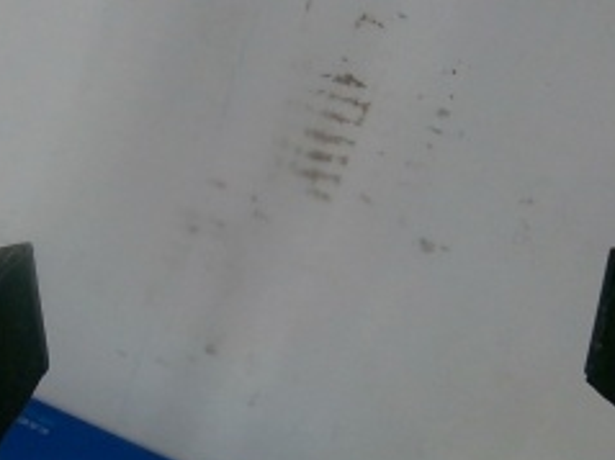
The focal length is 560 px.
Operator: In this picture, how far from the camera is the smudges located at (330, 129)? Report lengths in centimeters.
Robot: Somewhere near 32 cm.
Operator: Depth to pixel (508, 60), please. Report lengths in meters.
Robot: Its depth is about 0.31 m.
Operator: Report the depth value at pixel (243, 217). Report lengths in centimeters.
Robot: I'd say 33 cm.
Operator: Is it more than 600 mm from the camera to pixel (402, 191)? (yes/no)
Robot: no
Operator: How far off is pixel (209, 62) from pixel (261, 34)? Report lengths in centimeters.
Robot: It's about 3 cm.
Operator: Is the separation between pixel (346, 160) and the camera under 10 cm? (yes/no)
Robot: no
